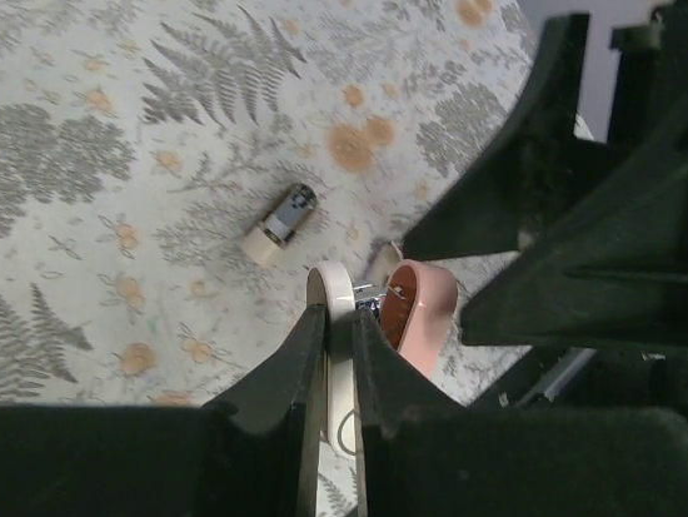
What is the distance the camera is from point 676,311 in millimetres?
147

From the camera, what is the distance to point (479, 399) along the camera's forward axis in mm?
418

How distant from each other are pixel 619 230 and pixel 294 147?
0.957 feet

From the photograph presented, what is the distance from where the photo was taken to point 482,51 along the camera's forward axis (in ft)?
1.820

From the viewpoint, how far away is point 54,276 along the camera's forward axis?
0.923 feet

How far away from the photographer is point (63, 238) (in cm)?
28.9

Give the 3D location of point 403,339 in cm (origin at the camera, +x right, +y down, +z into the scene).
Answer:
(1.9, 2.6, 15.8)

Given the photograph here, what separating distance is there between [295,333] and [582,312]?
87mm

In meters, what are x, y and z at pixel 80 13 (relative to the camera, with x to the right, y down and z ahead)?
(-0.183, -0.171, 0.336)

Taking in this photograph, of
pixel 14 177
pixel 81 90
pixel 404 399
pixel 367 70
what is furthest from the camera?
pixel 367 70

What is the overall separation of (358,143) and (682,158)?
1.044ft

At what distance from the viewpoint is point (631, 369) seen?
17.42 inches

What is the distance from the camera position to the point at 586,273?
138mm

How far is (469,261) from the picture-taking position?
1.465ft

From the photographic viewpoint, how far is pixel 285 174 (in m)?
0.378

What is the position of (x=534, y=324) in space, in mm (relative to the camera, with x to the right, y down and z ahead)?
(57, 20, 145)

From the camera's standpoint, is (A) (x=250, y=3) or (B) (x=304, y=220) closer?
(B) (x=304, y=220)

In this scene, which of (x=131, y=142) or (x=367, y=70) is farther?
(x=367, y=70)

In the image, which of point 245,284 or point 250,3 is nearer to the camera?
point 245,284

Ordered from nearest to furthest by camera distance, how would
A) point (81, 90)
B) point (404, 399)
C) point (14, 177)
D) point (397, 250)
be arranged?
point (404, 399) → point (14, 177) → point (81, 90) → point (397, 250)

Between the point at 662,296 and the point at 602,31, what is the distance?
0.609m

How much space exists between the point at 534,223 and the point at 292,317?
18.8 centimetres

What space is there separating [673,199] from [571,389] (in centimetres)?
37.1
